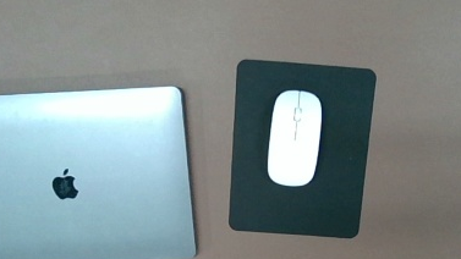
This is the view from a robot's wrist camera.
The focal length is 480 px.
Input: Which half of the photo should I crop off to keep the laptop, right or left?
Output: Right.
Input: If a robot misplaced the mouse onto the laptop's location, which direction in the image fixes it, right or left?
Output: Right.
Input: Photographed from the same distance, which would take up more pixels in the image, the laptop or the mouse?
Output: The laptop.
